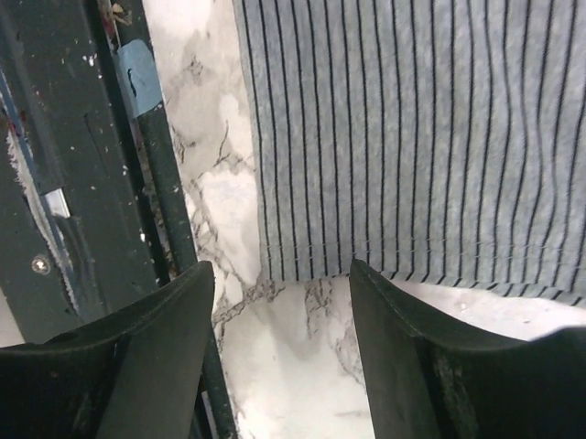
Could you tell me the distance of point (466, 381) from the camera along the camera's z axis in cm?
5.0

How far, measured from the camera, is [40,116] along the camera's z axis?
183 mm

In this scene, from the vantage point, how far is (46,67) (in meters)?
0.173

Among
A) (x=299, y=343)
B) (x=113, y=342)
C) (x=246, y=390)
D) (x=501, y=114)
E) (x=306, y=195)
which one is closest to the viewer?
(x=113, y=342)

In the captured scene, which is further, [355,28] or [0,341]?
[0,341]

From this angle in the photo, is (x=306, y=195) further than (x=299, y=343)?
No

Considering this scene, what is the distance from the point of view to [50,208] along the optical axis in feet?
0.658

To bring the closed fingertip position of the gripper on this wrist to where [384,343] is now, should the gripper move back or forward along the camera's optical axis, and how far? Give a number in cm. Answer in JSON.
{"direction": "back", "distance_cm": 6.1}

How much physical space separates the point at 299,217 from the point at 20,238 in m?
0.173

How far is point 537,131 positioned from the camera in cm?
12.6

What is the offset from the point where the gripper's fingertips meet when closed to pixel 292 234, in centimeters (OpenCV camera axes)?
(0.5, -1.4, 1.7)

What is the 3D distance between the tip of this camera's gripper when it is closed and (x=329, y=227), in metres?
0.029

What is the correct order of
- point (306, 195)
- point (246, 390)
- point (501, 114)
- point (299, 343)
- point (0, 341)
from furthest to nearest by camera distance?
1. point (0, 341)
2. point (246, 390)
3. point (299, 343)
4. point (306, 195)
5. point (501, 114)

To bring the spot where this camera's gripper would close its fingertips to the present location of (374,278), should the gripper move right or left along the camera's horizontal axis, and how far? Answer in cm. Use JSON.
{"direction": "right", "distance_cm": 3.2}

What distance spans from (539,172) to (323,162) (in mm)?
81

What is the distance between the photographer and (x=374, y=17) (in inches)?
5.04

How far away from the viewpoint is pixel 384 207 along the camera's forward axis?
0.495 ft

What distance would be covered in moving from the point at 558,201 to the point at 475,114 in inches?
1.77

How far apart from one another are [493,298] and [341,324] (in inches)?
2.68

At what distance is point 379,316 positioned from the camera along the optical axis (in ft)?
0.306

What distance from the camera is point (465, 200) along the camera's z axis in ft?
0.460

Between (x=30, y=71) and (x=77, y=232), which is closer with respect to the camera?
(x=30, y=71)

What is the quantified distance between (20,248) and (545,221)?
0.273 meters

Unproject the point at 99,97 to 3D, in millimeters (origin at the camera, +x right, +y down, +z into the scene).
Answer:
(-95, -60, 172)

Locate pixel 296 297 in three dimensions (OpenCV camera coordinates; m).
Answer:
(0.000, 0.037, 0.177)

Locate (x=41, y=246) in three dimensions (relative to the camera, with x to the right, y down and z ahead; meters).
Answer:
(-0.149, 0.015, 0.209)

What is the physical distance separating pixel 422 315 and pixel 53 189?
0.202m
